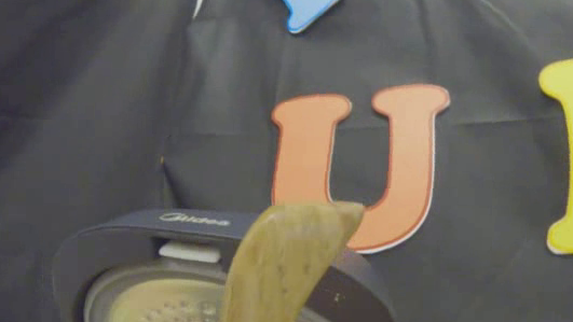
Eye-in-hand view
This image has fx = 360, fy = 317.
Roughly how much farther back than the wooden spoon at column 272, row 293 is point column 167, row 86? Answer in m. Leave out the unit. 0.781
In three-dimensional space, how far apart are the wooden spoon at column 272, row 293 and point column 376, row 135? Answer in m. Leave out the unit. 0.525
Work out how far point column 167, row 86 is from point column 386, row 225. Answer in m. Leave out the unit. 0.662
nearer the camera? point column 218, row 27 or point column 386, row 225 point column 386, row 225
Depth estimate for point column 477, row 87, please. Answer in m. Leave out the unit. 0.499
